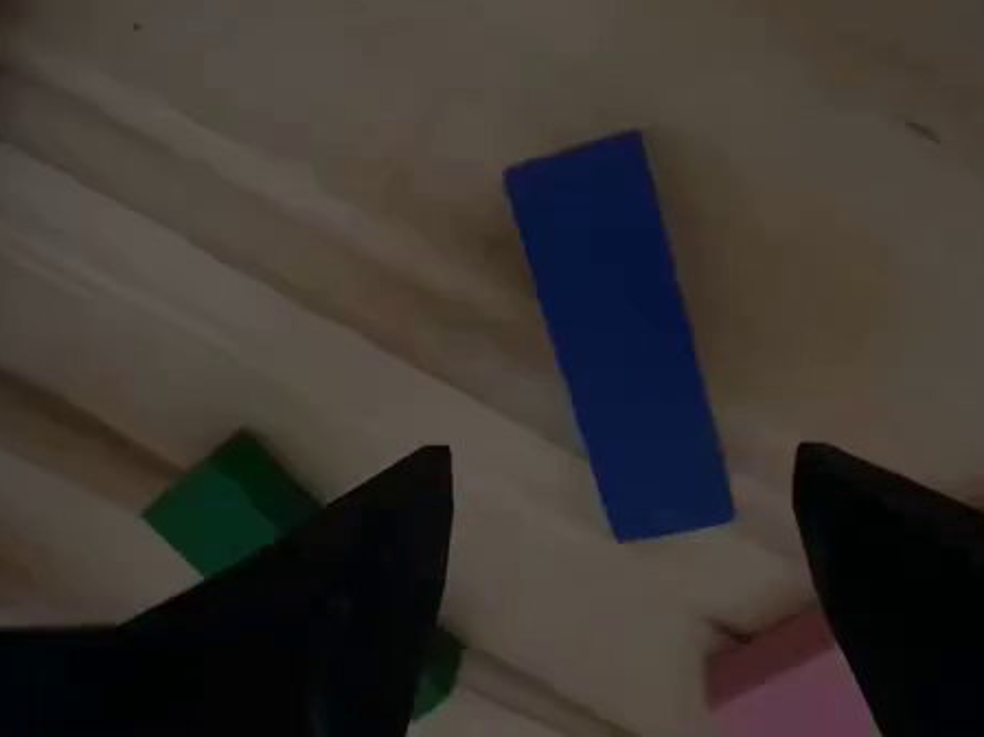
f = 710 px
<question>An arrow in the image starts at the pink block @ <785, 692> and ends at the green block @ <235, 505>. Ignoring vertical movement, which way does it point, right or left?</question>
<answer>left</answer>
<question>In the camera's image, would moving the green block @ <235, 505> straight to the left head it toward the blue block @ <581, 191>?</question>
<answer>no</answer>
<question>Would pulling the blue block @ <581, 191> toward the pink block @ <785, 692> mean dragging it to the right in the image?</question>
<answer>yes</answer>
